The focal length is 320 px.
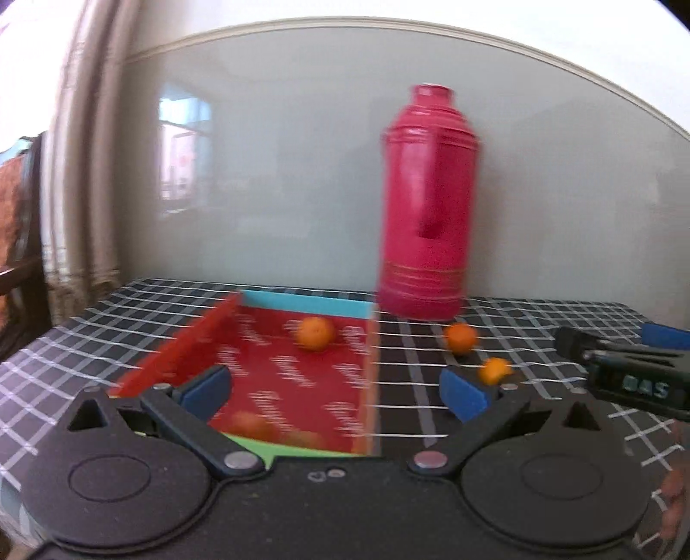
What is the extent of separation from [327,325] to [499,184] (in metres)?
0.443

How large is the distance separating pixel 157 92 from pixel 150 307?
1.595ft

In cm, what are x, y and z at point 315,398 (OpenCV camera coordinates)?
(-2.0, 9.7, 28.0)

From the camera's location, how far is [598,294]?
576mm

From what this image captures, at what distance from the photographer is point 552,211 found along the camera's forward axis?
54.3 cm

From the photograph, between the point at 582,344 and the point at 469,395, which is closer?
the point at 469,395

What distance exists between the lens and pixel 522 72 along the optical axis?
18.42 inches

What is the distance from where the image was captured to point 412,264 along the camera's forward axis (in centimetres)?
45.7

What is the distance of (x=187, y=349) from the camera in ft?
0.886

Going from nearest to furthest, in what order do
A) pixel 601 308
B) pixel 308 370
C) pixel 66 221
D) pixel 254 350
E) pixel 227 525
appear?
pixel 227 525 < pixel 308 370 < pixel 254 350 < pixel 66 221 < pixel 601 308

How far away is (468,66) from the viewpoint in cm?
48.0

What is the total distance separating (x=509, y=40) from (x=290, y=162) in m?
0.549

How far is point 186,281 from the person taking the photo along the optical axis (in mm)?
594

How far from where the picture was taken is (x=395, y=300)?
1.587 feet

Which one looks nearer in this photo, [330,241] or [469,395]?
[469,395]

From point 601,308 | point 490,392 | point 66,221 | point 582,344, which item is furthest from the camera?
point 601,308

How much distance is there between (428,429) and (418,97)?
45.1 cm

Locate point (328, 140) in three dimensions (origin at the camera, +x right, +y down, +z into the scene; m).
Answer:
(-0.017, -0.278, 0.548)

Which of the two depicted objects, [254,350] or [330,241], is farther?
[330,241]

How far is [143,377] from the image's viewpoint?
203 mm

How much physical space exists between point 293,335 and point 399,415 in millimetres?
171

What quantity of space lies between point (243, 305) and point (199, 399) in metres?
0.291

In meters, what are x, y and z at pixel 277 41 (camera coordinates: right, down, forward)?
(-0.123, -0.504, 0.494)
